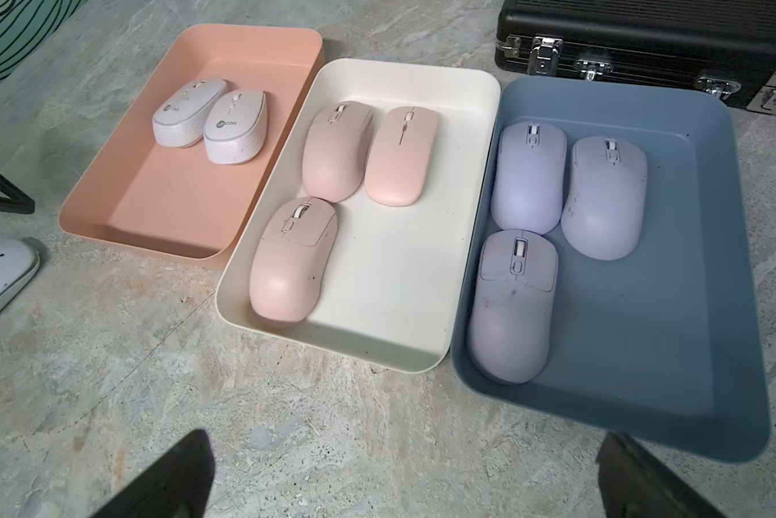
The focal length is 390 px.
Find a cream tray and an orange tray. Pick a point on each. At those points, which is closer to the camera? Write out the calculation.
Cream tray: at (377, 283), depth ≈ 33.4 cm
Orange tray: at (175, 204), depth ≈ 40.0 cm
Compare the depths: 33.4 < 40.0
Closer to the camera: cream tray
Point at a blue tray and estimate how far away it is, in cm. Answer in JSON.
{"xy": [643, 341], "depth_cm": 28.7}
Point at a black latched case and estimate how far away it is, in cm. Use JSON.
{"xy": [684, 2], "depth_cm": 35.7}
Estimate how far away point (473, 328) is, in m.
0.282
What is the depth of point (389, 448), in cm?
27.7
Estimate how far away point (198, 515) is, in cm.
9.1
